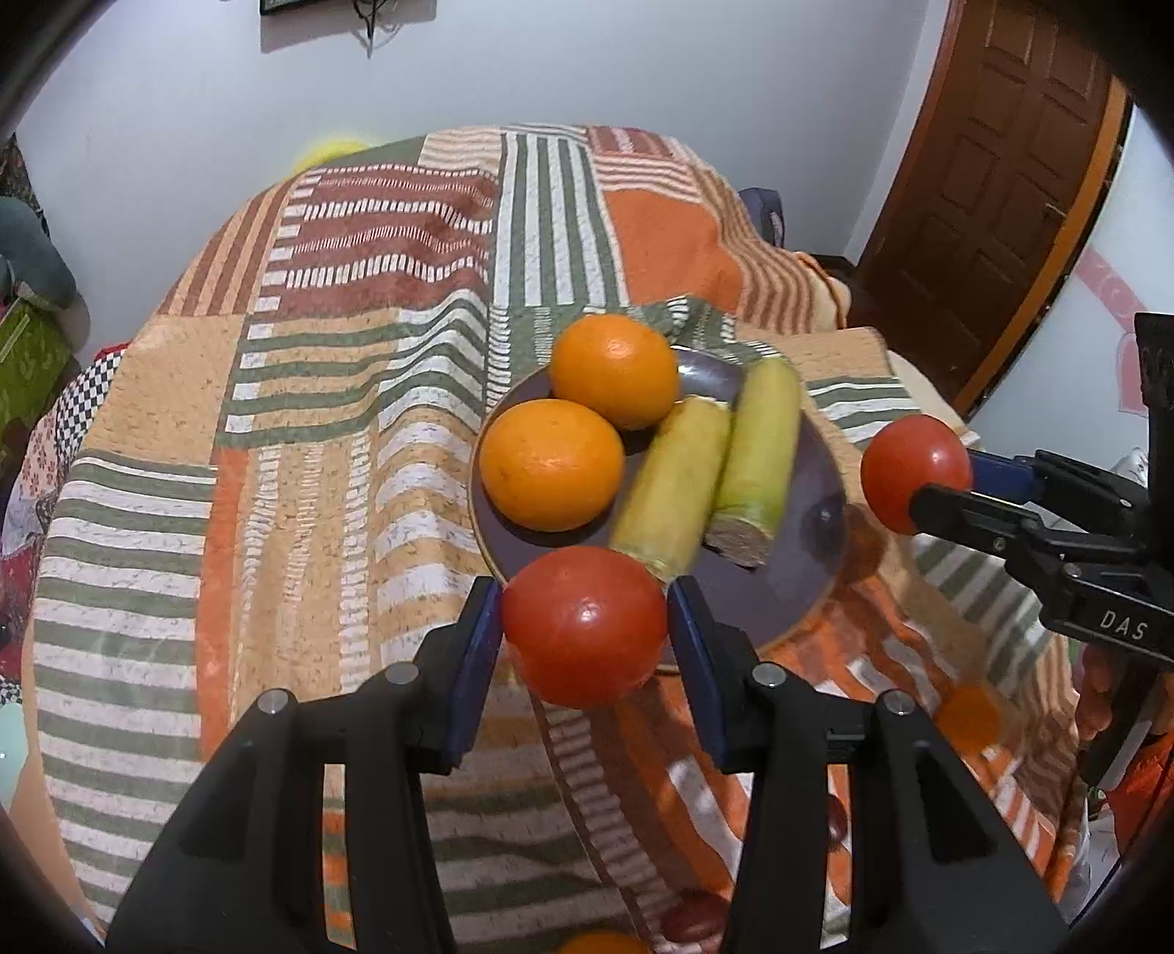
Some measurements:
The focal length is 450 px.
The side of the image the red tomato at (585,614) must move toward to reach the dark purple plate at (764,601) is the right.
Looking at the image, the small orange at (613,365) is positioned relative to the dark purple plate at (764,601) in this vertical direction: up.
With the red tomato at (585,614) as reference, camera depth of the dark purple plate at (764,601): farther.
Going from the red tomato at (585,614) to the small orange at (613,365) in camera left/right, up/down and forward/back terms: 12 mm to the right, 84 mm up and 101 mm forward.
